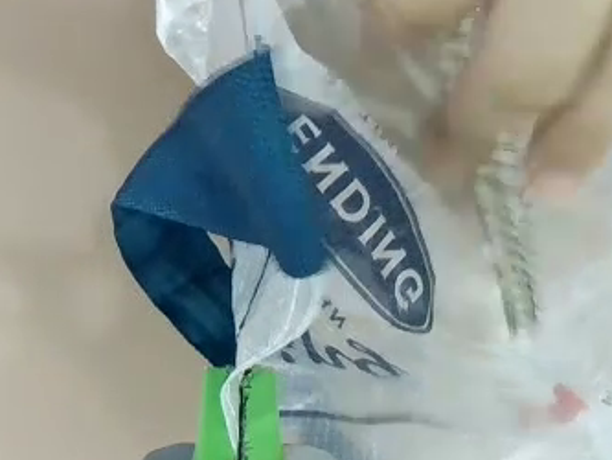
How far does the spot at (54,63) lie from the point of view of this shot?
35.4 cm
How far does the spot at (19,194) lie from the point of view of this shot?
35.3 cm
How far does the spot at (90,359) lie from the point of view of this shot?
36.3 cm
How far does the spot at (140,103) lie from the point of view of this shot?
36.4 cm
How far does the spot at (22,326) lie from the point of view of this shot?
35.5 cm
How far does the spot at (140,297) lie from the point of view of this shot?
36.6 cm
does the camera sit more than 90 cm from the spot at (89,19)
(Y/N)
N
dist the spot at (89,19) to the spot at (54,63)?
3.3 cm
